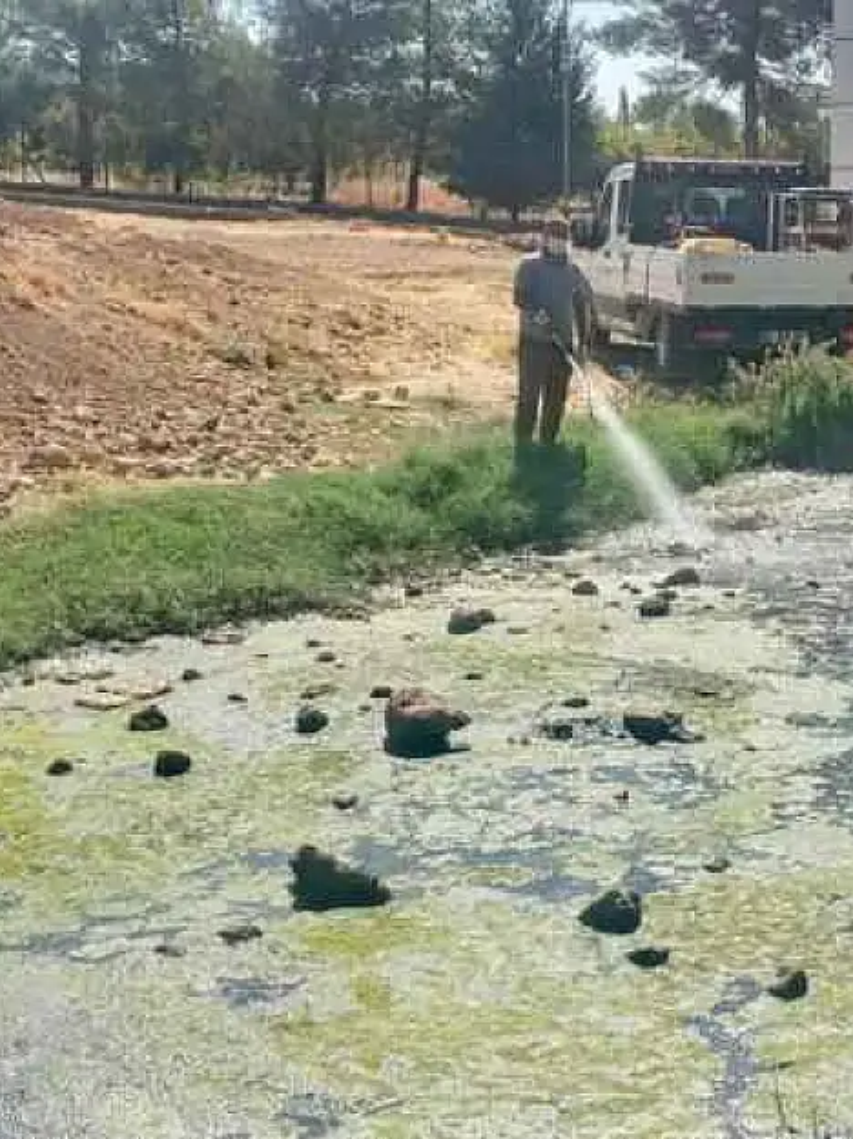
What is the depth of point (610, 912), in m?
5.82
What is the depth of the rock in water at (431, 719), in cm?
770.3
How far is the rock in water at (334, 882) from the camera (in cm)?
600.8
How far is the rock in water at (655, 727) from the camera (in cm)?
792.6
